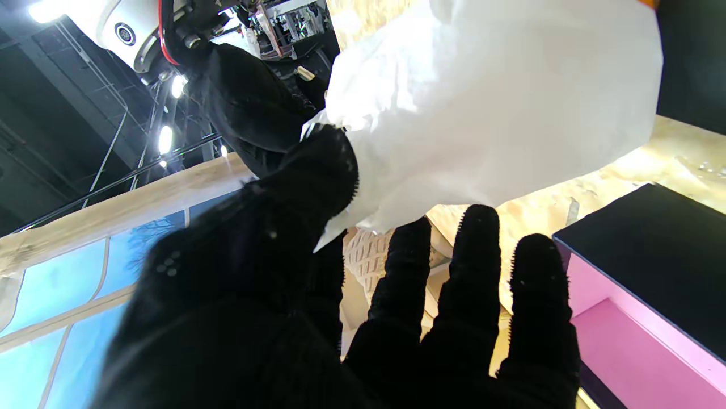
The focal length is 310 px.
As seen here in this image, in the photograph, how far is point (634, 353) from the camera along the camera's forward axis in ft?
0.76

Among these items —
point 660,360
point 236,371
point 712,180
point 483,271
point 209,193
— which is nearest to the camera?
point 236,371

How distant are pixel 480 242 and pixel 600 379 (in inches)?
7.93

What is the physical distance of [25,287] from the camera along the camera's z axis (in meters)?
0.87

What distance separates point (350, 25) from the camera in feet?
1.96

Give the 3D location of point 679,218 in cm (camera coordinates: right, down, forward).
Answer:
(17.6, 0.5, 16.7)

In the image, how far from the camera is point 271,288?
5.6cm

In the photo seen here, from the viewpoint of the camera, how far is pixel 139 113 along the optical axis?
3946 mm

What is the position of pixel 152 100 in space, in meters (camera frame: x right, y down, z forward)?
(-2.711, -1.422, 4.026)

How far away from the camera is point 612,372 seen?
22.6cm

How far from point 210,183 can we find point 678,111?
1.05m

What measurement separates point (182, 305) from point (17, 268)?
138.6cm

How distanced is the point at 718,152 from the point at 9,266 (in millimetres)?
1544

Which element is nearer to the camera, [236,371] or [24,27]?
[236,371]

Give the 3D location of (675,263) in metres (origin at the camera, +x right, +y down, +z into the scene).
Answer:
(0.155, 0.027, 0.150)

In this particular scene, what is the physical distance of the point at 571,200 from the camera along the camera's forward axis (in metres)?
0.26

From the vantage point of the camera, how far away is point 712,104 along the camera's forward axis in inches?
5.04

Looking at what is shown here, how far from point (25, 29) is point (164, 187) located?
3993 millimetres

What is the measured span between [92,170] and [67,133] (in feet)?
1.49

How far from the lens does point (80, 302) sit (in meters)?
0.76

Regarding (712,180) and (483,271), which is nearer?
(483,271)

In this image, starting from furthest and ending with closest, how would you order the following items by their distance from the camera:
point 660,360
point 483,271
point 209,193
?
point 209,193 → point 660,360 → point 483,271

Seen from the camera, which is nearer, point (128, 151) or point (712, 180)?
point (712, 180)
